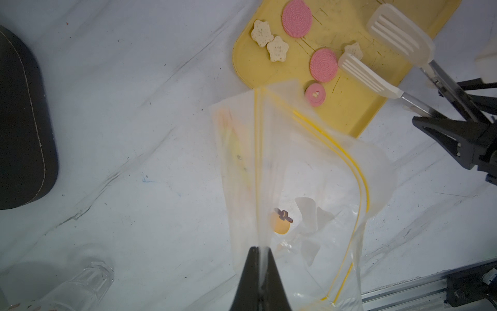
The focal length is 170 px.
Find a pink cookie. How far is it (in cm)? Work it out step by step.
Position in the image: (297, 15)
Edges: (282, 18), (312, 18)
Span in pixels = 312 - 282 = 30 px
Physical span ~ 4.2 cm
Distance = focal length * physical span / span in pixels = 170 * 4.2 / 30 = 23.8 cm
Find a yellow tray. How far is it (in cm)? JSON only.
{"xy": [351, 106], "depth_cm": 27.0}
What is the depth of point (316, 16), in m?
0.241
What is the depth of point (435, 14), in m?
0.260
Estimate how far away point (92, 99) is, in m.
0.226
